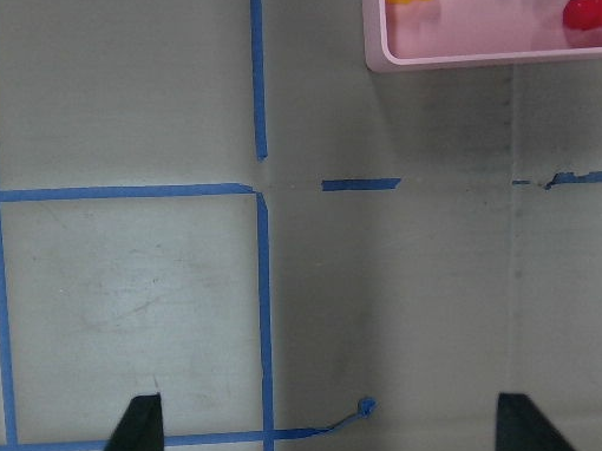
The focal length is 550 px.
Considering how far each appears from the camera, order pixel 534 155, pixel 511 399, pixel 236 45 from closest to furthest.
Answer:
pixel 511 399 → pixel 236 45 → pixel 534 155

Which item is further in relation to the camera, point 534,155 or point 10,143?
point 534,155

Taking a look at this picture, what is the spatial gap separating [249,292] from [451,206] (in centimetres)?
20.7

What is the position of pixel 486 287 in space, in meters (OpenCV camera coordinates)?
(0.180, 0.060, 0.541)

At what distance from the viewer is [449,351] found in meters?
0.55

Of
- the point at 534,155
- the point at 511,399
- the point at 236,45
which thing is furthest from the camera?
the point at 534,155

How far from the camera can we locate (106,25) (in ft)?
1.55

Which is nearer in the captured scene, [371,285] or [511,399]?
[511,399]

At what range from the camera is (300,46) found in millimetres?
487

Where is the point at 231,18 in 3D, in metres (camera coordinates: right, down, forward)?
(-0.061, -0.182, 0.478)

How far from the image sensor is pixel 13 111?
47.9 centimetres

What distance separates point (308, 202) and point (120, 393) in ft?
0.83

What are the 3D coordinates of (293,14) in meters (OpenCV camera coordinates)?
(-0.007, -0.187, 0.482)

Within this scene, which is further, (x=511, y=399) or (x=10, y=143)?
(x=10, y=143)

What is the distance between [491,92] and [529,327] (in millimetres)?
233

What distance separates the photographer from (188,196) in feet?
1.65

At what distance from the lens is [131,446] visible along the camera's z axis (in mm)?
117

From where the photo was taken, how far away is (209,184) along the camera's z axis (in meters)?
0.50

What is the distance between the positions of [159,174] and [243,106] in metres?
0.10

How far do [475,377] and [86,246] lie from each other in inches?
15.54

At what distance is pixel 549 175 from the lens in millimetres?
526

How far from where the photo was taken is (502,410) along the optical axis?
0.14 metres

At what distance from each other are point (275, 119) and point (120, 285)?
0.686ft
